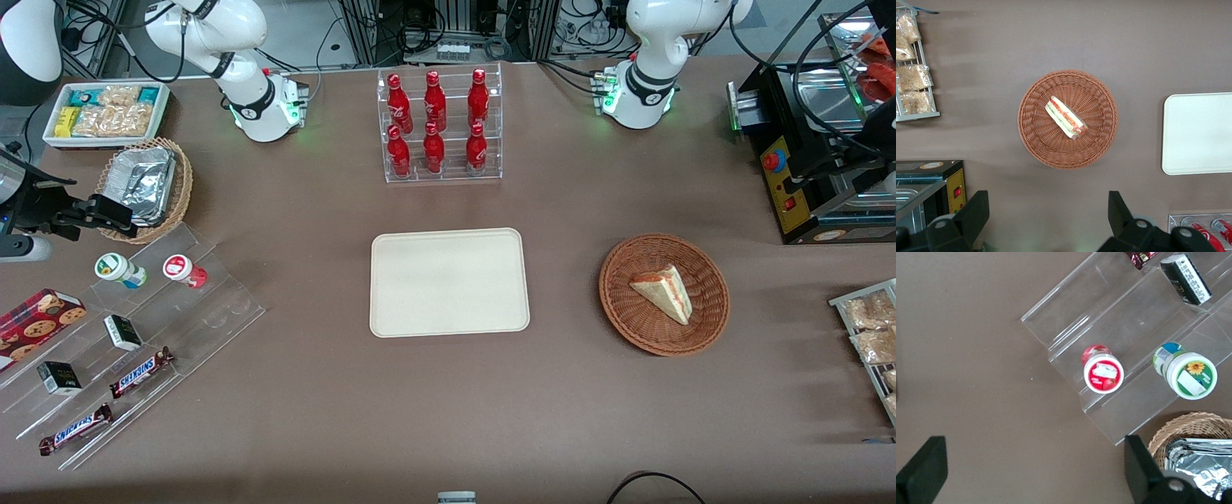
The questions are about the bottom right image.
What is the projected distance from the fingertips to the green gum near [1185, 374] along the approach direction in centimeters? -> 19.9 centimetres.
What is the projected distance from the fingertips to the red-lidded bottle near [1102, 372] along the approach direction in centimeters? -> 26.3 centimetres.
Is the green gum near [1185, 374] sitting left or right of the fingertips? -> Right.
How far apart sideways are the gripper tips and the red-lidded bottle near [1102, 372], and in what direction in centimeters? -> 7.1 centimetres to the right.
